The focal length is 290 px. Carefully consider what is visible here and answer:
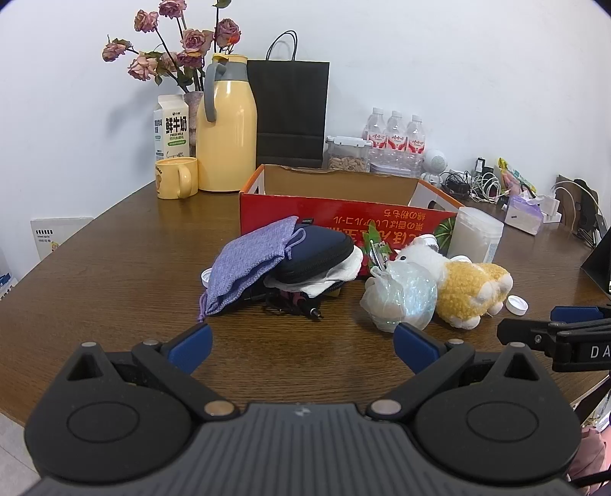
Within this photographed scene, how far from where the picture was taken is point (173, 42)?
61.3 cm

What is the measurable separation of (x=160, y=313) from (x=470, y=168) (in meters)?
1.00

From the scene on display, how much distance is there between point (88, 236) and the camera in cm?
36.6

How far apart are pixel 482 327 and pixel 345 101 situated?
72.4 cm

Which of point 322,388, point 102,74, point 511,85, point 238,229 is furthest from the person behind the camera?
point 511,85

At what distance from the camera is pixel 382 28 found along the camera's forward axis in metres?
0.63

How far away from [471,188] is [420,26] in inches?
21.98

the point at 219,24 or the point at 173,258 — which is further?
the point at 219,24

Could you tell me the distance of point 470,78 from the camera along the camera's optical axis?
0.69 m

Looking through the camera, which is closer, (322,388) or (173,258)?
(322,388)

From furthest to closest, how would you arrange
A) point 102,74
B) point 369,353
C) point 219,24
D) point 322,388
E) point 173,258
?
point 102,74
point 219,24
point 173,258
point 369,353
point 322,388

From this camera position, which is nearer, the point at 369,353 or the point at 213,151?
the point at 369,353

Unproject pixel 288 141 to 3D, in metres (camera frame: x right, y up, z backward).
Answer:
(-0.038, 0.289, -0.685)

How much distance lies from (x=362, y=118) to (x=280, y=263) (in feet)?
2.33

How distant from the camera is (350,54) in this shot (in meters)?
0.67

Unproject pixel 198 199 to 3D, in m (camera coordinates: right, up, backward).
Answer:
(-0.212, 0.113, -0.543)

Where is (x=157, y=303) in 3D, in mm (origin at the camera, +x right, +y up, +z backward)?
(-141, -46, -247)

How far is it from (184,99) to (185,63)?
11.2 centimetres

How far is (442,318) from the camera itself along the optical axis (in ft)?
0.83

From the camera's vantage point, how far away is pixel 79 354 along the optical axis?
6.9cm

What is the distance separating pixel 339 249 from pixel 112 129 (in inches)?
35.80

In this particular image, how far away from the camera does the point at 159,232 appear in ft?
1.30

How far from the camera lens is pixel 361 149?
0.68m
